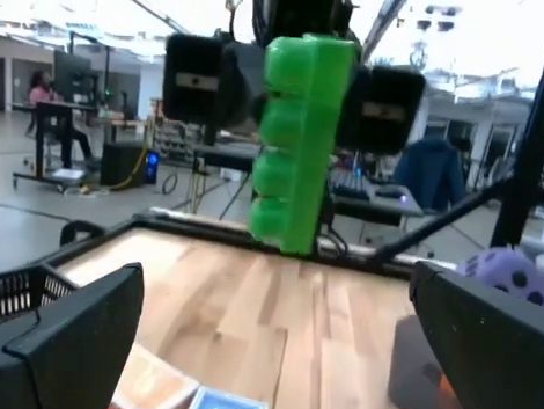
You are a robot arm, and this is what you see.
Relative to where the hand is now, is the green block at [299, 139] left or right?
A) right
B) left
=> A
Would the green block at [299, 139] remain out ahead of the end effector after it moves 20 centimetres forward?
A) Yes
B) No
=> B
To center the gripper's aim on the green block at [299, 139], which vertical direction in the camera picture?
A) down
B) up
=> B
